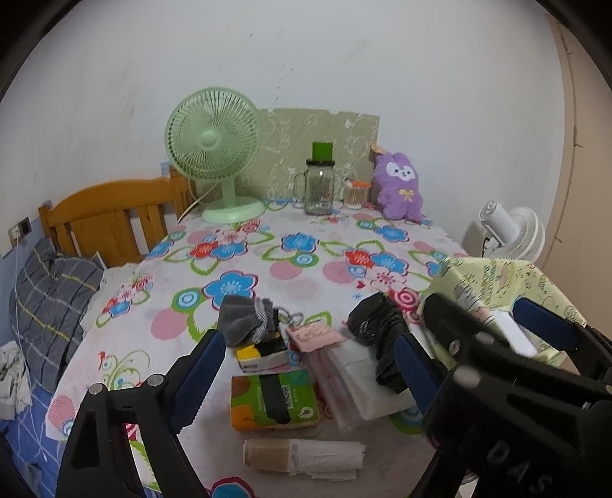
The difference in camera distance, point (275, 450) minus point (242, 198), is -0.505 metres.
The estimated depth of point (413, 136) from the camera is 0.605 metres.
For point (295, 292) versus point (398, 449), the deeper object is point (295, 292).
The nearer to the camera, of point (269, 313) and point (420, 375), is point (420, 375).
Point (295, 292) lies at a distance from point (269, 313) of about 0.120 metres.
